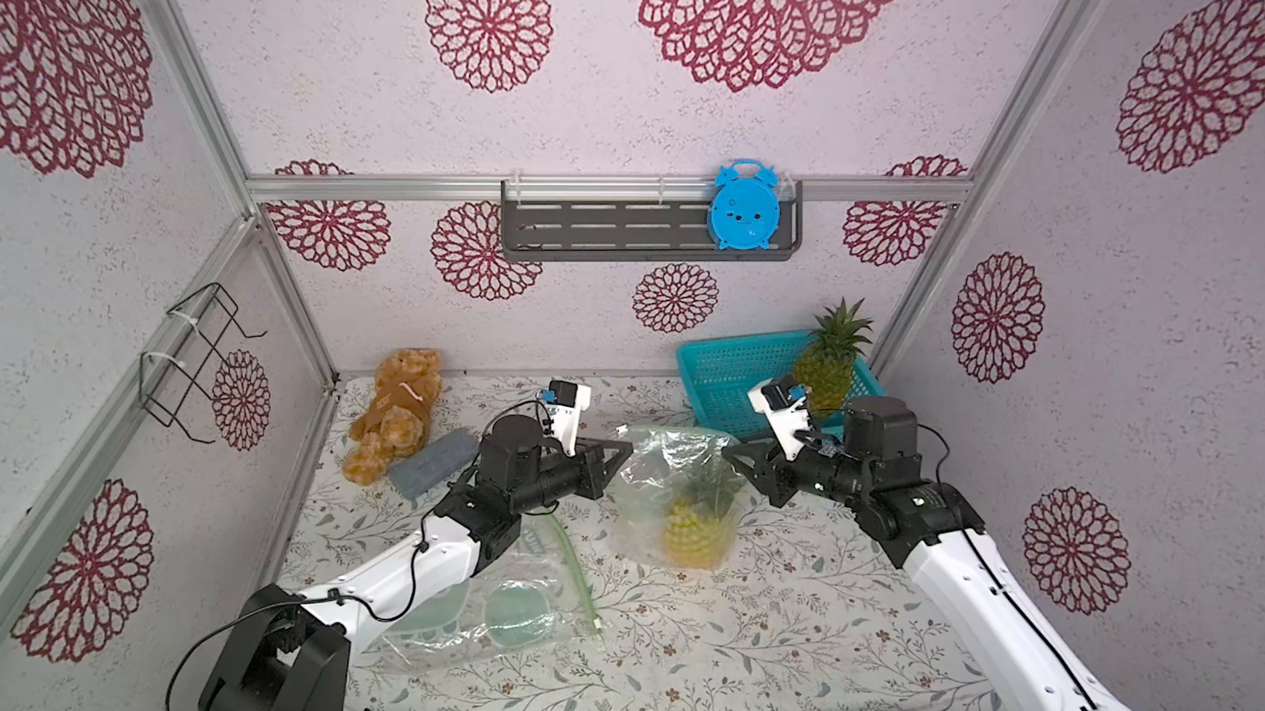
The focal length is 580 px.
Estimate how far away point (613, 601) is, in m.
0.916
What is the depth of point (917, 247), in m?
1.062
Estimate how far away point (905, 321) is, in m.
1.144
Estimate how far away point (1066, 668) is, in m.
0.429
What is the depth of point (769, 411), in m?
0.656
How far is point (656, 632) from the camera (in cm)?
88.7
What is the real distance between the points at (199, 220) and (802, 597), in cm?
109.6
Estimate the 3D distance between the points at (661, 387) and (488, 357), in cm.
38.0
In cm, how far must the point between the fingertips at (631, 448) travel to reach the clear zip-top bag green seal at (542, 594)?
30.1
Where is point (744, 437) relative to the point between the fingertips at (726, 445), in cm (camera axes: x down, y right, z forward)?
-1.1, 2.0, -1.3
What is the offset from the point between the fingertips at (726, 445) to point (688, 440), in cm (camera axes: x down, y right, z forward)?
-0.7, -4.8, 0.7
